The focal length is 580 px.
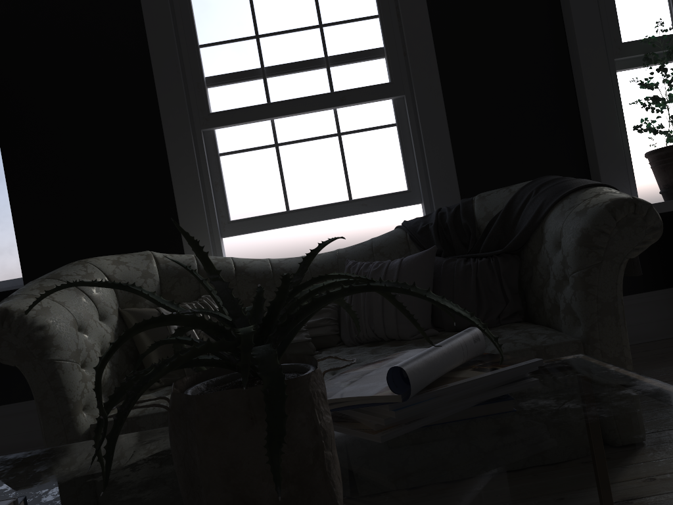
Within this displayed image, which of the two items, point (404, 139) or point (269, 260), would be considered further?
point (404, 139)

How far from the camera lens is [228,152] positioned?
3.91 m

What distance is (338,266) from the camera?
330 cm

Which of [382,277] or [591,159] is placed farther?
[591,159]

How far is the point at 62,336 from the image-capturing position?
2368 millimetres

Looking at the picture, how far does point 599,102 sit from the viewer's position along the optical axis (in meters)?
3.83

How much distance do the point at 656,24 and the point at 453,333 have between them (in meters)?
2.72

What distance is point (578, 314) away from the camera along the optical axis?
235 centimetres

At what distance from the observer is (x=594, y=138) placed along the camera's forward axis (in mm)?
3831

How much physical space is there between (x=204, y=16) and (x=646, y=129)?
2.96m

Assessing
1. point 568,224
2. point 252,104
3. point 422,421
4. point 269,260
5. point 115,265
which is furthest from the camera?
point 252,104

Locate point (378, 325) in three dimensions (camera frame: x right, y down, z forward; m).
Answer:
(0.21, 0.30, 2.86)

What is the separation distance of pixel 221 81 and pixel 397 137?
1223mm

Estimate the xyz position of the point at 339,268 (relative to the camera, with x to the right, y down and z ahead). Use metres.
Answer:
(0.02, 0.03, 3.29)

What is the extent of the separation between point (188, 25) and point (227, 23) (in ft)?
0.82

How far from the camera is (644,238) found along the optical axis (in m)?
2.28

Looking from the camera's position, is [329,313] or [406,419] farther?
[329,313]

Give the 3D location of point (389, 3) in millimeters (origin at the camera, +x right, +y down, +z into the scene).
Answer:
(349, -1720, 3849)

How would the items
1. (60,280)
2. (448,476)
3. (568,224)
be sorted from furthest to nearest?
1. (60,280)
2. (568,224)
3. (448,476)

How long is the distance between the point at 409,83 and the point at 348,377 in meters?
3.15

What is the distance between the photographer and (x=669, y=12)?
12.8 ft

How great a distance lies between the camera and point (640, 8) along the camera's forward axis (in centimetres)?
389

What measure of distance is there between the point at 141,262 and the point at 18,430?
5.67 ft
